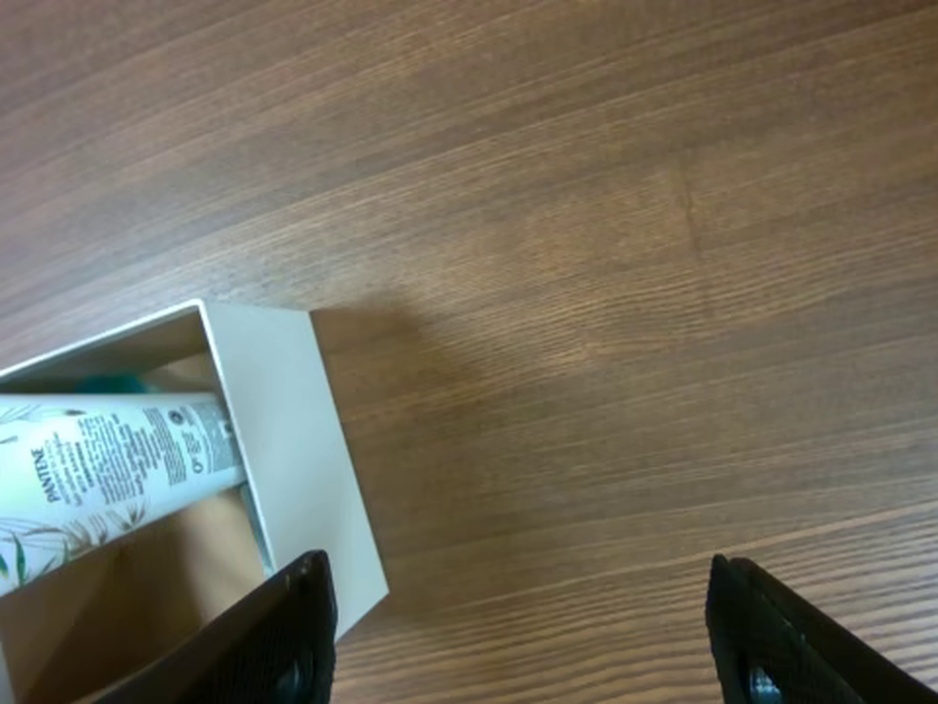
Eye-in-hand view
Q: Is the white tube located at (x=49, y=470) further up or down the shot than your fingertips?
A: up
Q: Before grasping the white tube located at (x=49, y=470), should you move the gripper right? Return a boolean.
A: false
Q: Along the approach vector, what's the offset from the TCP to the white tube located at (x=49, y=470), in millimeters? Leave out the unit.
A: 124
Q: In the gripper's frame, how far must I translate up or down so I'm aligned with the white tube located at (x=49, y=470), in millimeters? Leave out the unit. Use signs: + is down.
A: 68
